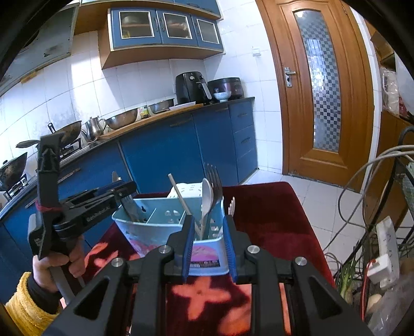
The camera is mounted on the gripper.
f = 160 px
* **dist the white spoon at 207,199 to the wooden chopstick at 181,199:** 4.9 cm
* **the red flowered cloth at 261,222 range from camera:** 35.1 cm
* **the spot at pixel 279,177 camera depth:** 151.1 cm
* **3D distance between the red flowered cloth at 261,222 and the dark fork at 214,178:** 20.5 cm
* **the spot at pixel 271,170 z-depth:** 162.2 cm
* **Distance (the spot at pixel 174,56, the spot at pixel 267,199):** 145.3 cm
* **straight-line distance the spot at pixel 211,54 to the spot at pixel 232,125:** 86.4 cm
* **the dark fork at 214,178 depth estimate:** 22.0 cm
